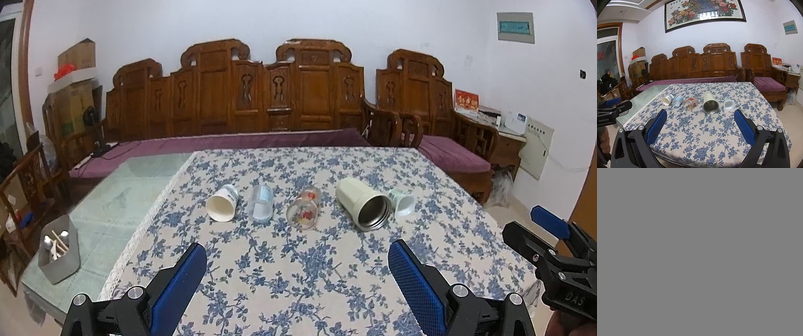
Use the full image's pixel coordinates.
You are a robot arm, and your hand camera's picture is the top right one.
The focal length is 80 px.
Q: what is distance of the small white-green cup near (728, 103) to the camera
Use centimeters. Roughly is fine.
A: Roughly 45 centimeters.
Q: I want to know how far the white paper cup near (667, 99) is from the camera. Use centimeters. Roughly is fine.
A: 57 centimeters, roughly.
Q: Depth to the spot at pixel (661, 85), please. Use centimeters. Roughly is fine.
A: Roughly 107 centimeters.
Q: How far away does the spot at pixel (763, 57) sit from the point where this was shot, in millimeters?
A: Around 1221 millimeters.
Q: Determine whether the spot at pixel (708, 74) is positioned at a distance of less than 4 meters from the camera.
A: Yep.
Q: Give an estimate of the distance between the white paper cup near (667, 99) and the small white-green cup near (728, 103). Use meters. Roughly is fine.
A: I'd say 0.42 meters.
